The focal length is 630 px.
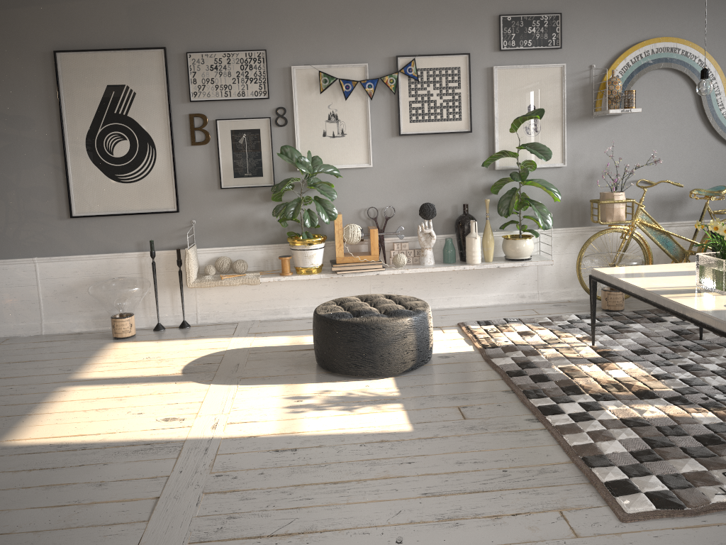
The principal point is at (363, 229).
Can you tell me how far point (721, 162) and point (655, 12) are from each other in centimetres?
134

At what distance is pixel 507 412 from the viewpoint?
3.01m

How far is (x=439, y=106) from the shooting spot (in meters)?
4.88

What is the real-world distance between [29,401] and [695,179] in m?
5.04

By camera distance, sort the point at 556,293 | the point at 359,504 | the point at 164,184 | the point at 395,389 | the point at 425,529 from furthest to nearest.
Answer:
the point at 556,293 → the point at 164,184 → the point at 395,389 → the point at 359,504 → the point at 425,529

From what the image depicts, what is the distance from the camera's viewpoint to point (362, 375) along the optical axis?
3524 mm

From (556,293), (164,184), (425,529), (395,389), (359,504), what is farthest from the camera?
(556,293)

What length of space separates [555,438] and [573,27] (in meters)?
3.43

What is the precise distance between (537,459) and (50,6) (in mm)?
4447

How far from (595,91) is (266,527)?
4159mm

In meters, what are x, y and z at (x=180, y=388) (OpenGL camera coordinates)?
(-1.03, -0.89, -3.53)

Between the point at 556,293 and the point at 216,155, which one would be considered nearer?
the point at 216,155

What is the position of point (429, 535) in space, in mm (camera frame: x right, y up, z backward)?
(221, -1010, -2073)

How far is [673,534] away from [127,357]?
10.9 feet

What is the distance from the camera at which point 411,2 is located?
15.7ft

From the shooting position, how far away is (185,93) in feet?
15.6

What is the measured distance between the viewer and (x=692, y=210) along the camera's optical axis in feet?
16.9

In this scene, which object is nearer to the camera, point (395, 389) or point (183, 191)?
point (395, 389)

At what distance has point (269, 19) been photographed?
4727 mm

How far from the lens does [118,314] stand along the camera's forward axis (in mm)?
4545

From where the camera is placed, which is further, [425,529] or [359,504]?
[359,504]

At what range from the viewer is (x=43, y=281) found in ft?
15.8

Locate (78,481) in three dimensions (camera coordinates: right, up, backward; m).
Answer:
(-1.15, -1.02, -2.54)
